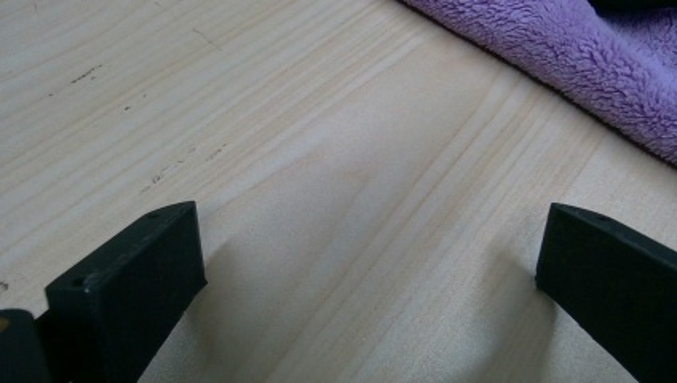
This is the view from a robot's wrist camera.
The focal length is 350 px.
1. Now determine: the spot at [259, 55] or the spot at [415, 195], which is farther from the camera?
spot at [259, 55]
2. Which lies at the greater depth: the spot at [296, 211] or the spot at [633, 29]?
spot at [633, 29]
3. How far into the scene is the spot at [208, 219], counting from the camera in centimetres? Number only.
10.6
4. How much distance separates the camera from the spot at [639, 99] in centimetres? Number only.
11.1
5. depth from camera for the spot at [106, 176]
Use centimetres. Number only.
11.3
